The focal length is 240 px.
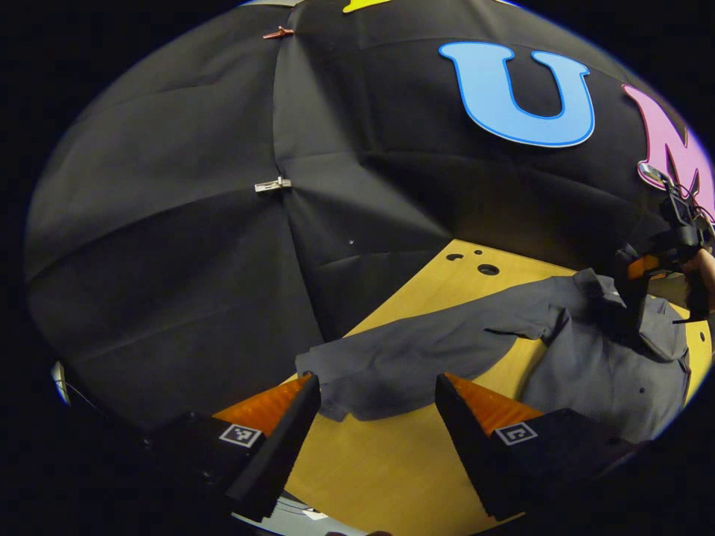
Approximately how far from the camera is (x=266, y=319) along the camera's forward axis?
1.984 ft

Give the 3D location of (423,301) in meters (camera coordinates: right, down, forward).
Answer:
(0.127, 0.073, 0.443)

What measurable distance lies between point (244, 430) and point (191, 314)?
1.767 feet

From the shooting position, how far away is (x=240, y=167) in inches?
19.26

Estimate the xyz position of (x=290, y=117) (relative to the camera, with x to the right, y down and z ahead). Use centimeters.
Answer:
(-19.2, -46.6, 51.5)

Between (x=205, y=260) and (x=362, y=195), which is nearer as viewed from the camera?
(x=205, y=260)

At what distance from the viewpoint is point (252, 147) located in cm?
49.6

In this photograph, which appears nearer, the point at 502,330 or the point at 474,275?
the point at 502,330

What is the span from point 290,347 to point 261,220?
0.417m

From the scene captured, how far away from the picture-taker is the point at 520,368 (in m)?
0.256

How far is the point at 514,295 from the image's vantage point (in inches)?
15.34

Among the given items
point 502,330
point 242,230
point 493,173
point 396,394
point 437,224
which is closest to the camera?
point 396,394

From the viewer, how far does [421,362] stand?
0.966 ft

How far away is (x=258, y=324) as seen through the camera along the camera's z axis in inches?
23.24

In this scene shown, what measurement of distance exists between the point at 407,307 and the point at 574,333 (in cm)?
32.2

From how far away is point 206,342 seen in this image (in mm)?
493

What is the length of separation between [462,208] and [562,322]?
38.8 cm

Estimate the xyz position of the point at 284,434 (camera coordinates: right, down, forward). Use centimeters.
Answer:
(-3.3, 7.9, 7.4)

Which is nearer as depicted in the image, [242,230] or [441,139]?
[441,139]

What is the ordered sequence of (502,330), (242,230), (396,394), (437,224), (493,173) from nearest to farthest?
(396,394), (502,330), (493,173), (242,230), (437,224)

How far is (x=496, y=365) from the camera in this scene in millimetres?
274

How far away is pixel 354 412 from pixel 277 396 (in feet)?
0.586

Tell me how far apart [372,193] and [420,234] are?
187mm
